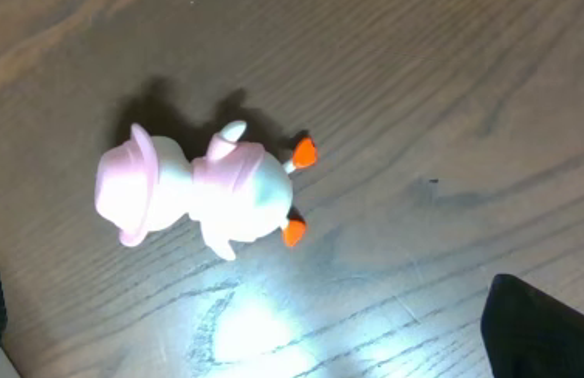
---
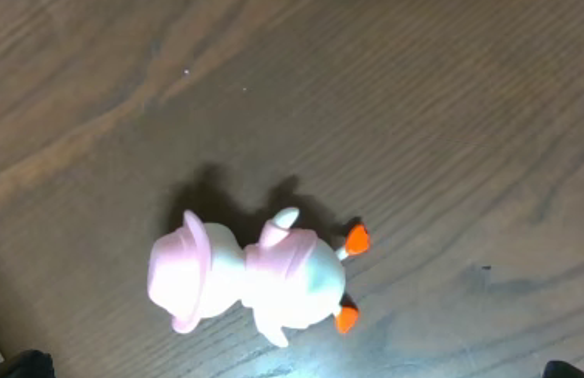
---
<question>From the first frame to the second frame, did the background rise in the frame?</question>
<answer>no</answer>
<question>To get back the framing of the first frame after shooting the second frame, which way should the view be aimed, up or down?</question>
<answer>down</answer>
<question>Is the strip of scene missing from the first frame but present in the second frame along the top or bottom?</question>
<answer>top</answer>
